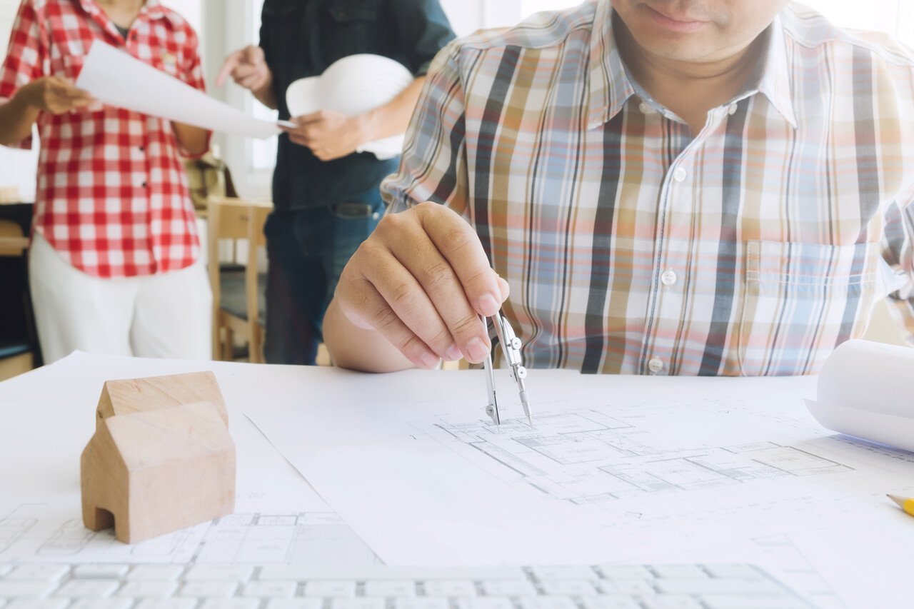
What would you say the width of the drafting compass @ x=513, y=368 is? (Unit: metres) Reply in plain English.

0.04 m wide.

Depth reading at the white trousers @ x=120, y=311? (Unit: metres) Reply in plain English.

2.09 m from the camera.

